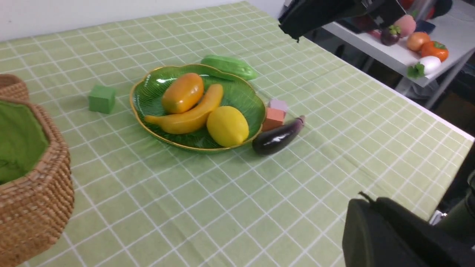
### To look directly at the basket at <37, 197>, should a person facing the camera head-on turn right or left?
right

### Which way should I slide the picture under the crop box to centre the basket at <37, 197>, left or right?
right

